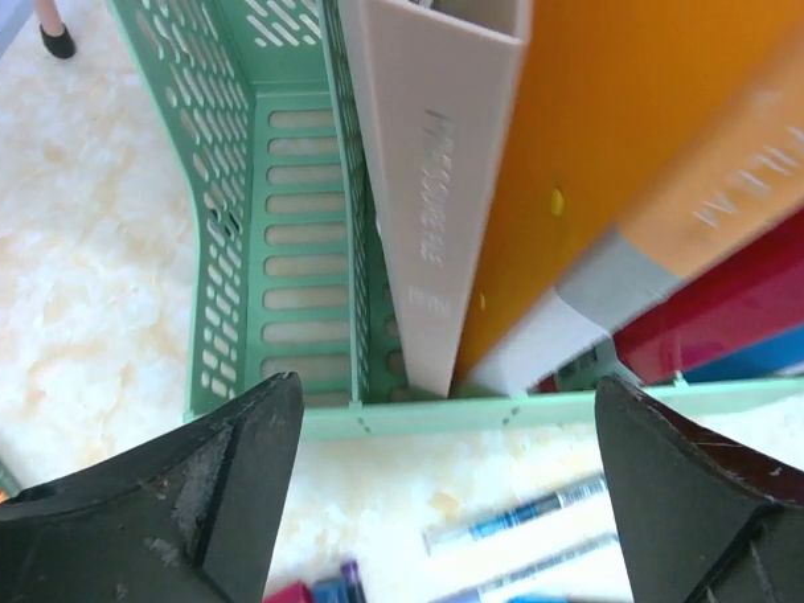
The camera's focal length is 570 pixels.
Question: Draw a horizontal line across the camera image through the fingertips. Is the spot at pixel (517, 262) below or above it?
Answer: above

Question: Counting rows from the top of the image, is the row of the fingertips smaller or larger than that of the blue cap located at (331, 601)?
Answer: smaller

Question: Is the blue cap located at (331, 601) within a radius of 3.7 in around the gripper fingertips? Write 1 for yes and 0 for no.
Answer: 0

